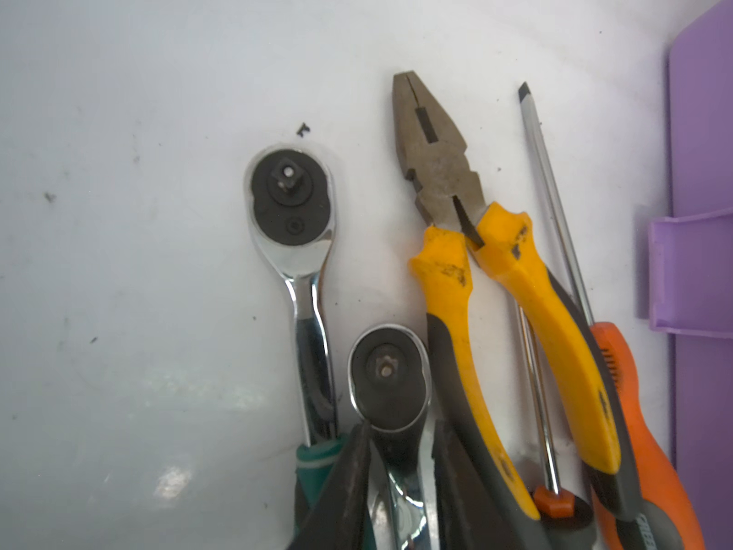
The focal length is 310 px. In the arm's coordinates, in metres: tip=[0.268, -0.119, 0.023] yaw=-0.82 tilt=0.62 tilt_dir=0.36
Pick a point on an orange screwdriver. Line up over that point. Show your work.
Orange screwdriver: at (666, 528)
Where the gripper would land: (401, 445)
Error right in the image ≈ 0.088 m
Error up in the image ≈ -0.030 m
Image right, in the arm's axes = (cos(yaw), sin(yaw)) = (cos(-0.82), sin(-0.82)) = (0.682, -0.731)
Image up, in the arm's axes = (-sin(yaw), cos(yaw)) = (0.731, 0.682)
Move = error right * image right + error up * image up = 0.088 * (0.682, -0.731) + (-0.030) * (0.731, 0.682) = (0.038, -0.085) m
New position = tip + move = (0.268, -0.119) + (0.038, -0.085) = (0.306, -0.204) m
Length of the move = sqrt(0.038^2 + (-0.085)^2) = 0.093 m
Lined up already (within 0.02 m)? 0.093 >= 0.02, so no
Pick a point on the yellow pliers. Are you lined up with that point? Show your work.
Yellow pliers: at (467, 222)
Where the gripper would land: (401, 445)
Error right in the image ≈ 0.025 m
Error up in the image ≈ 0.066 m
Image right, in the arm's axes = (cos(yaw), sin(yaw)) = (cos(-0.82), sin(-0.82)) = (0.682, -0.731)
Image up, in the arm's axes = (-sin(yaw), cos(yaw)) = (0.731, 0.682)
Move = error right * image right + error up * image up = 0.025 * (0.682, -0.731) + 0.066 * (0.731, 0.682) = (0.065, 0.027) m
New position = tip + move = (0.268, -0.119) + (0.065, 0.027) = (0.333, -0.092) m
Length of the move = sqrt(0.065^2 + 0.027^2) = 0.070 m
Lined up (within 0.02 m)? 0.070 >= 0.02, so no
